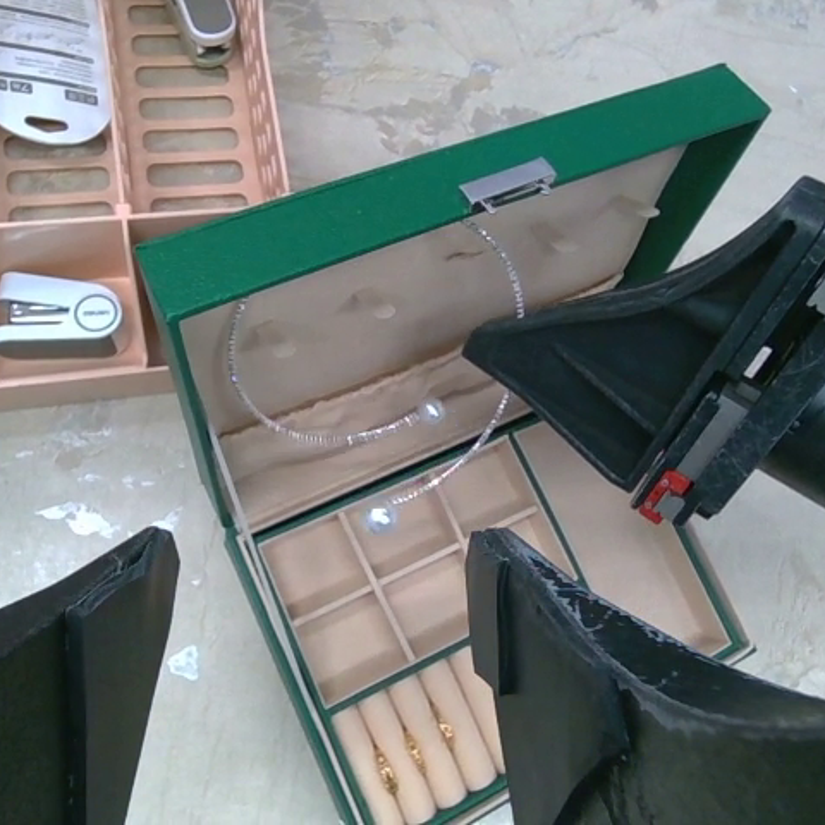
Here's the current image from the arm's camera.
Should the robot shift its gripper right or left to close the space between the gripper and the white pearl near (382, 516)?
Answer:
Right
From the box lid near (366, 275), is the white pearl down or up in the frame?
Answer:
Down
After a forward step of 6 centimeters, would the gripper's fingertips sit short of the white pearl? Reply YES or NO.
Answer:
YES
